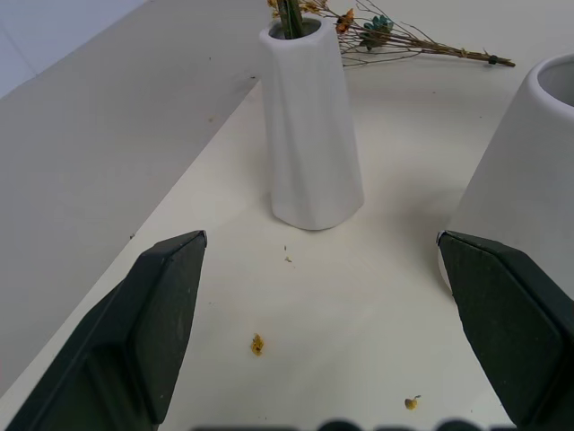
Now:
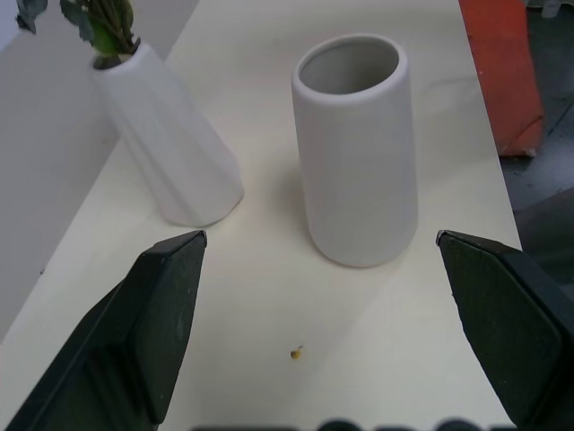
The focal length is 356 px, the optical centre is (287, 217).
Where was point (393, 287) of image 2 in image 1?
hidden
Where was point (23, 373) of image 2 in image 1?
hidden
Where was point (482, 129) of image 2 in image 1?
out of view
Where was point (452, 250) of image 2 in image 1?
on the gripper
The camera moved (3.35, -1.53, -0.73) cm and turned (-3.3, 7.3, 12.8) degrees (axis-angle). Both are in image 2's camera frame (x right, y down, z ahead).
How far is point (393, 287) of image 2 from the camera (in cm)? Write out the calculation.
Match in image 1: hidden, so can't triangulate
Depth by eye ≈ 24.1 cm
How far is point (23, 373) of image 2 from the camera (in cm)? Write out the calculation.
Match in image 1: hidden, so can't triangulate
Depth by eye ≈ 25.9 cm
